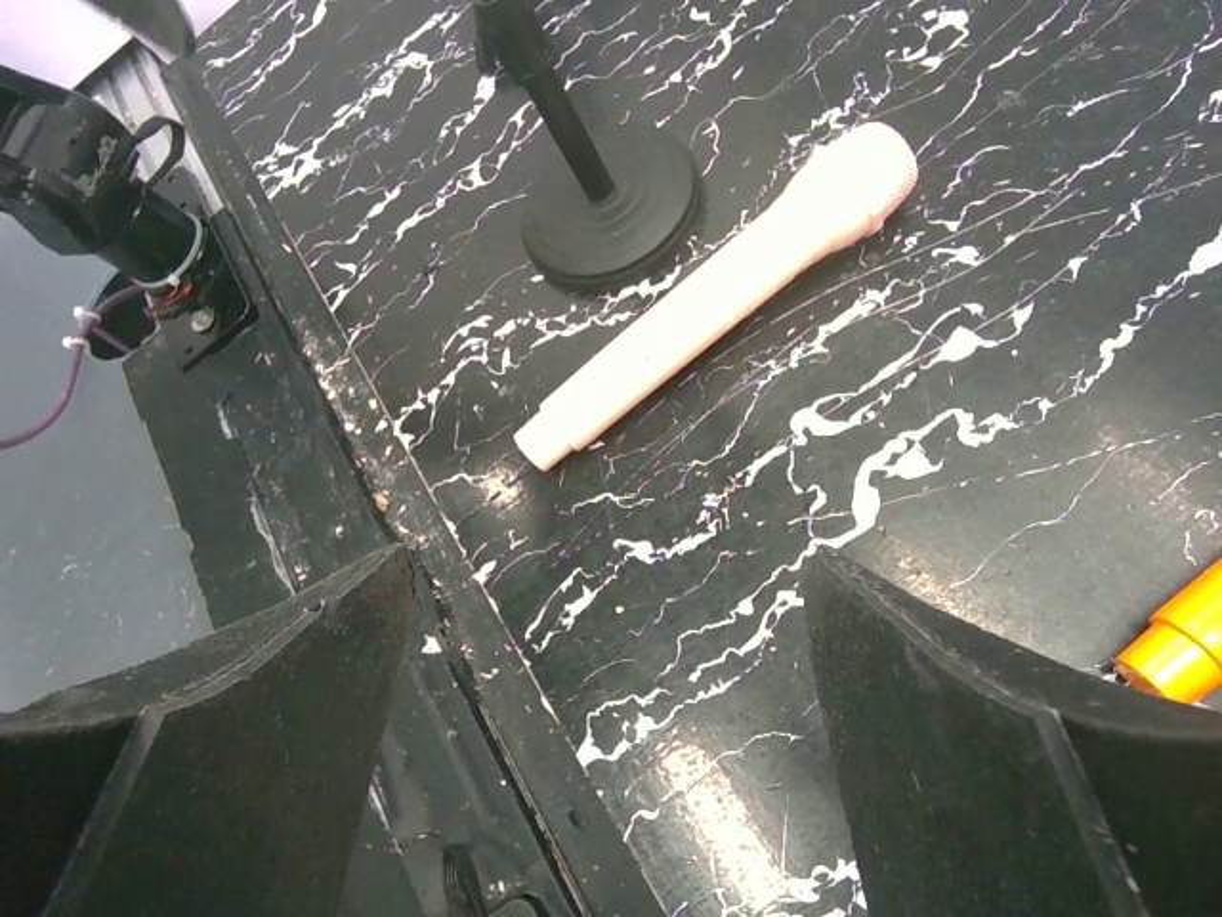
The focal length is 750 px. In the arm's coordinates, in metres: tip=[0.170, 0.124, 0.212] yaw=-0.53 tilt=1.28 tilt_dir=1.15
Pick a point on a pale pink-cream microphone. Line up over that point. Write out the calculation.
Pale pink-cream microphone: pixel (854, 180)
Spot straight below the gripper: (760, 682)
Gap right in the image ≈ 0.067 m
Gap up in the image ≈ 0.216 m
Image right, in the arm's axes = (cos(yaw), sin(yaw)) = (cos(-0.53), sin(-0.53)) = (0.863, -0.506)
Image up, in the arm's axes = (-sin(yaw), cos(yaw)) = (0.506, 0.863)
Move = gap right × image right + gap up × image up = 0.067 × (0.863, -0.506) + 0.216 × (0.506, 0.863) = (0.167, 0.153) m
Target = tip + move = (0.170, 0.124) + (0.167, 0.153) = (0.337, 0.277) m
Length of the move = √(0.167² + 0.153²) = 0.226 m
Lined up before the move (within 0.02 m)? 0.226 ≥ 0.02, so no
